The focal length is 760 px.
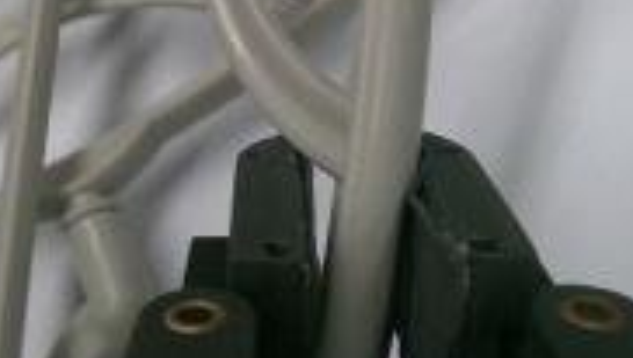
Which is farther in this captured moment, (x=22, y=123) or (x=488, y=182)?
(x=22, y=123)

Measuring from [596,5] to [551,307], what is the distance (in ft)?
0.357

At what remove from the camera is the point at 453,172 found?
0.308 feet

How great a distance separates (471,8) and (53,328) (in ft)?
0.381

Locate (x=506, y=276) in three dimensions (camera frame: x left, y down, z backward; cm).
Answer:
(-1.9, 1.0, -7.6)

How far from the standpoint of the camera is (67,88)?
183mm

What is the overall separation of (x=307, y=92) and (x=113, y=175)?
74 mm

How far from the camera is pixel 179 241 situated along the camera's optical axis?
16.4 centimetres

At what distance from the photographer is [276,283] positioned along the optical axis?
0.256 ft

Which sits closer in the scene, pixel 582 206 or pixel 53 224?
pixel 582 206

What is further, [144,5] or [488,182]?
[144,5]

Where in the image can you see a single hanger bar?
(380, 168)

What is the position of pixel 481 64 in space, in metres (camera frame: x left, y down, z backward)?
(-0.035, -0.025, -0.164)

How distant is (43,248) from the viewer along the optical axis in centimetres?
17.0

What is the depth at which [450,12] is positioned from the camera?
17.0cm

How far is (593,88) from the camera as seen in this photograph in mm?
158

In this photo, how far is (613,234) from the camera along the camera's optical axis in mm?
148
